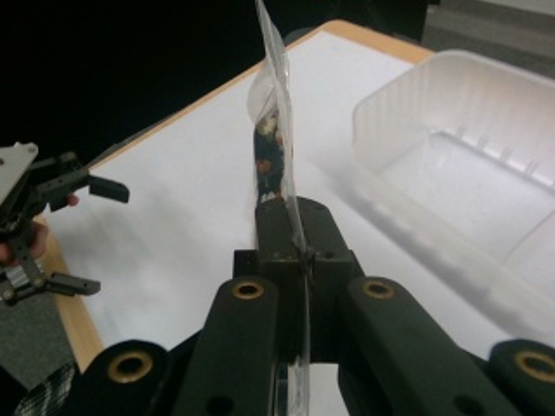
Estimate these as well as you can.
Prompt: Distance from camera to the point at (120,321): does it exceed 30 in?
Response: no

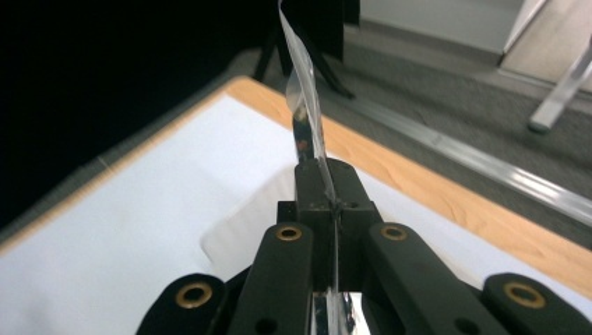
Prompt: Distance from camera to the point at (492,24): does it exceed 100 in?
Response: no

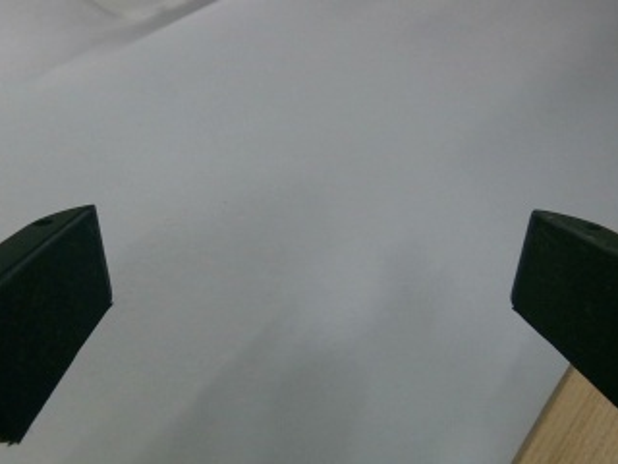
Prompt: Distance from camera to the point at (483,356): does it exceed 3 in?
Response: yes

